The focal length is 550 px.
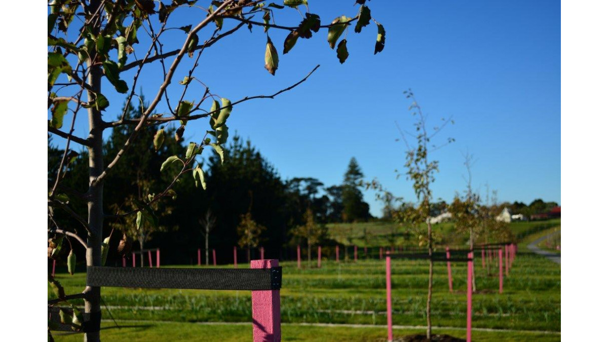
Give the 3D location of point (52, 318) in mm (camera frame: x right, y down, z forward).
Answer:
(-901, 530, 1982)

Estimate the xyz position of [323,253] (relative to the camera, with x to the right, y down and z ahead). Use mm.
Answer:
(918, 3887, 26047)

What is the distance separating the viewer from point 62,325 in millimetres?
1944

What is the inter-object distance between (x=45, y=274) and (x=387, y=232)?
129 ft

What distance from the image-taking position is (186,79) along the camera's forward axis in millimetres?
1844

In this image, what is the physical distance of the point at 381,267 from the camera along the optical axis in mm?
18547

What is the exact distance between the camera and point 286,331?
6.61 meters

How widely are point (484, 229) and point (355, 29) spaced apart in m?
16.2

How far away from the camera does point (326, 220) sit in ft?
147

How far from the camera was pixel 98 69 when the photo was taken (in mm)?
2064

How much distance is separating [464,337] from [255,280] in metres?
5.16

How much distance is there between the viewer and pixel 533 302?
8906 mm

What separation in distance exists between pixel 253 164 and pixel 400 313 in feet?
67.4

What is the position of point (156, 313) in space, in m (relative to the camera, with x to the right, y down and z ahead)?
(-2.10, 2.04, 7.88)

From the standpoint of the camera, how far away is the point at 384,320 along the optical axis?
7137mm

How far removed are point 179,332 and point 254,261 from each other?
17.8 feet

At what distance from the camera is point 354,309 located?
812 centimetres

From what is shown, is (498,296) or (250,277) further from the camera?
(498,296)

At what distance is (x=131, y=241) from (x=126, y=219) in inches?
454

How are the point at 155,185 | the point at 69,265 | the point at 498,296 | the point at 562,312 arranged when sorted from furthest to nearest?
the point at 155,185 → the point at 498,296 → the point at 562,312 → the point at 69,265

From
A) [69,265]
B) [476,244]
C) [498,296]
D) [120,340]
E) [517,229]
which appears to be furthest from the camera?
[517,229]

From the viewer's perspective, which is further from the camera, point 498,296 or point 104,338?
point 498,296
